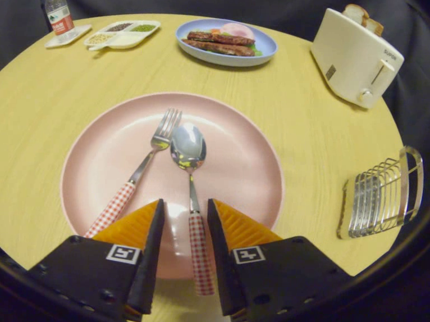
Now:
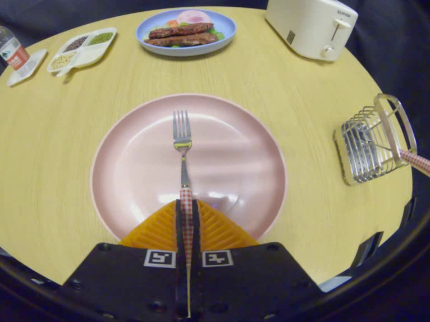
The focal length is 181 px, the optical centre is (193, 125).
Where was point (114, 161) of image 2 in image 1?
[102, 142]
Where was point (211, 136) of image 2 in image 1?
[214, 147]
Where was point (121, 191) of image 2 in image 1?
[95, 173]
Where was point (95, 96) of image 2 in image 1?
[115, 77]
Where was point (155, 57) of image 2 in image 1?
[186, 57]
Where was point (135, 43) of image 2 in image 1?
[172, 40]
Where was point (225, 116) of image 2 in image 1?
[235, 130]
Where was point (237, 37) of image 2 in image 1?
[276, 60]
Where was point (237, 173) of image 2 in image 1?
[224, 194]
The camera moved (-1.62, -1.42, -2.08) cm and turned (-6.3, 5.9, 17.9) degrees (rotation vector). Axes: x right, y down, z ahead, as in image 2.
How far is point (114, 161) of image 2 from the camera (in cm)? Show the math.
Match in image 1: (102, 142)
Lens distortion: too large to triangulate
Depth by eye ≈ 18.7 cm
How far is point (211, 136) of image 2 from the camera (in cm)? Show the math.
Match in image 1: (214, 147)
Lens distortion: small
Corrected for the turn = (214, 147) rotated by (6.3, -5.9, -17.9) degrees = (198, 123)
Shift in x = 198 - 211 = -13 px
Pixels from centre = 198 - 193 = 5 px
Depth = (focal length × move right - pixels from centre × move ahead) / shift = (181 × (-1.62) - 5 × (-2.08)) / (-13) = (-293.22 - (-10.4)) / (-13) = -282.82 / (-13) = 21.8 cm
